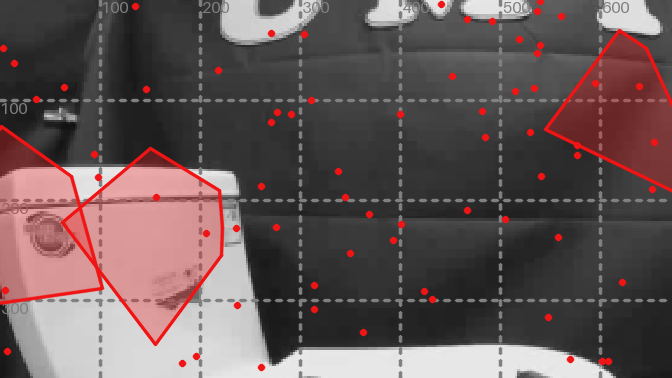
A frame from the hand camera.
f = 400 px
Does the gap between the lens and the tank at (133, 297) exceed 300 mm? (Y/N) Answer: Y.
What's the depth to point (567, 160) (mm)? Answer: 672
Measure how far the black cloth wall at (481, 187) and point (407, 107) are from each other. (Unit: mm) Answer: 235
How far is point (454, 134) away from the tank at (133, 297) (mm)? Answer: 629
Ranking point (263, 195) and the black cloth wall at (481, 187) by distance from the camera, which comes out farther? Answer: point (263, 195)
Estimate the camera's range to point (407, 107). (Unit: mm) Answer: 773
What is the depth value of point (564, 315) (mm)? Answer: 662
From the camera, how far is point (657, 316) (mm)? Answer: 591
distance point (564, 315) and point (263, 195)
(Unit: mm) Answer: 688
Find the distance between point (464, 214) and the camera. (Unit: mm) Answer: 732
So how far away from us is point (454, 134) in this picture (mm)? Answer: 742
